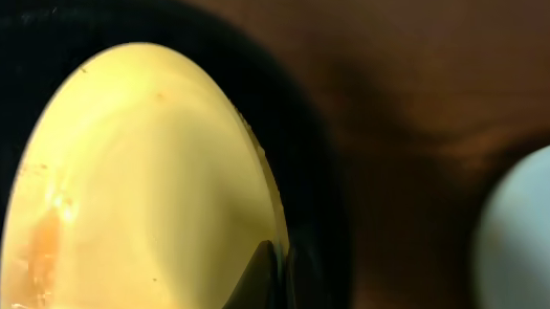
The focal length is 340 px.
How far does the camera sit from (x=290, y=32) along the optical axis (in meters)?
0.248

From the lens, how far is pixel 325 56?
9.69 inches

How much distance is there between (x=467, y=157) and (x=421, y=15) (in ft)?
0.380

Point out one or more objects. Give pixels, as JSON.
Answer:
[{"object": "plate", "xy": [134, 200]}]

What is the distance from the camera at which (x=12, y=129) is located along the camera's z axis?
0.214 meters

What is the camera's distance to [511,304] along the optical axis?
0.214 metres

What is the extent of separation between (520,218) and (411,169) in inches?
3.13

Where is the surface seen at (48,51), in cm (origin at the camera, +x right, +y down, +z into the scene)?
(-15.3, -6.9, 22.7)

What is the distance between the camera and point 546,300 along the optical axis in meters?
0.216

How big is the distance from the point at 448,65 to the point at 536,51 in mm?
77

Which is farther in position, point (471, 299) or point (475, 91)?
point (475, 91)

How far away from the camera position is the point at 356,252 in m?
0.214

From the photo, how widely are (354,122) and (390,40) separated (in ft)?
0.241

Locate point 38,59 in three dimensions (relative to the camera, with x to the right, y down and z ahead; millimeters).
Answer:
(-159, -64, 225)

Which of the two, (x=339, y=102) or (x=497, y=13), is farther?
(x=497, y=13)

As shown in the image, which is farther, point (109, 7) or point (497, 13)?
point (497, 13)

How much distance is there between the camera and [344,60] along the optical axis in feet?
0.808

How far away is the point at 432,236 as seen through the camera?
0.723ft
